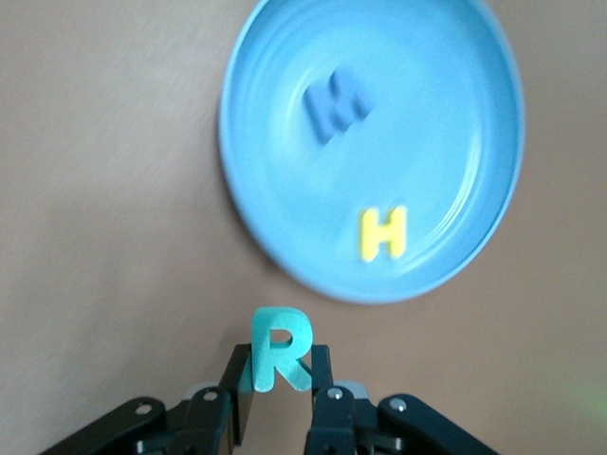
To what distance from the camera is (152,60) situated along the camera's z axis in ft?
0.616

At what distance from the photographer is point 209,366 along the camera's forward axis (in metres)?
0.214

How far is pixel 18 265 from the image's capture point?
0.582 feet

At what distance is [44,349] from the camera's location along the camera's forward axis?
185 millimetres

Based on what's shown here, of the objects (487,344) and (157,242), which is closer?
(157,242)

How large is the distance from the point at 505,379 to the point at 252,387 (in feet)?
0.794

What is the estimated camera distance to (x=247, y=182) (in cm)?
19.5

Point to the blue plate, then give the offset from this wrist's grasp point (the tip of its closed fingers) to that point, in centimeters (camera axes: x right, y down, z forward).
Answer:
[285, 190], offset (-0.1, -8.2, 5.1)

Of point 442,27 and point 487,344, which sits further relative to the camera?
point 487,344

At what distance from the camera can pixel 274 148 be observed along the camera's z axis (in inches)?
8.27

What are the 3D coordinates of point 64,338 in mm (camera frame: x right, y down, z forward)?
(-124, 57, 187)

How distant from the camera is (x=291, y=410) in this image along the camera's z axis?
0.235 metres

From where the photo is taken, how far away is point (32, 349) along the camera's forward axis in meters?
0.183

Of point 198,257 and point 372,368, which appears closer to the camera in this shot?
point 198,257

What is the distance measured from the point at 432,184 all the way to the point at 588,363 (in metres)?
0.245

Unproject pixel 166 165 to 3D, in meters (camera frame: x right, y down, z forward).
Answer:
(-0.074, -0.034, 0.195)

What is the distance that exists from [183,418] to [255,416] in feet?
0.424

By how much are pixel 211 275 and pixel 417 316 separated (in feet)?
0.484
